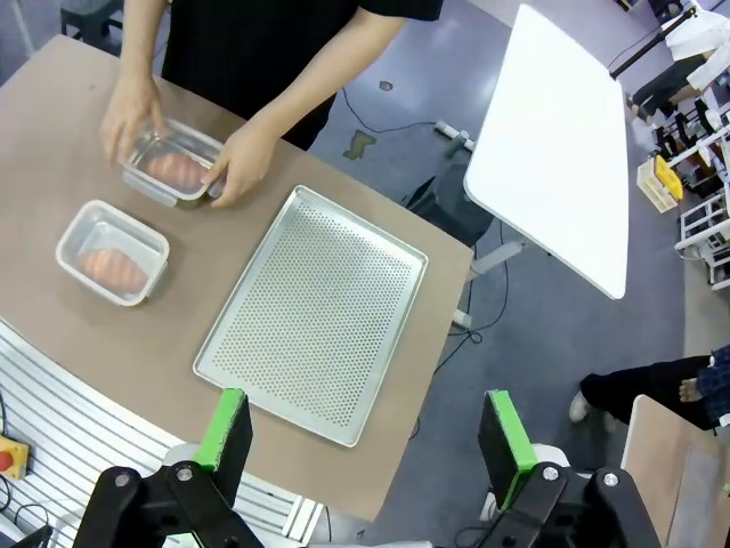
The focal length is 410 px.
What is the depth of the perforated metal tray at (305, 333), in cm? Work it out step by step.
Real size ≈ 30.6 cm
Opposite edges: (242, 276), (392, 353)
Size in pixels = √((392 − 242)² + (353 − 276)²) = 169 px
Depth = focal length × real size / size in pixels = 410 × 30.6 / 169 = 74.2 cm
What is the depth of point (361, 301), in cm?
77.1
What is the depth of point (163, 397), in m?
0.607
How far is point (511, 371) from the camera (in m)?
1.892
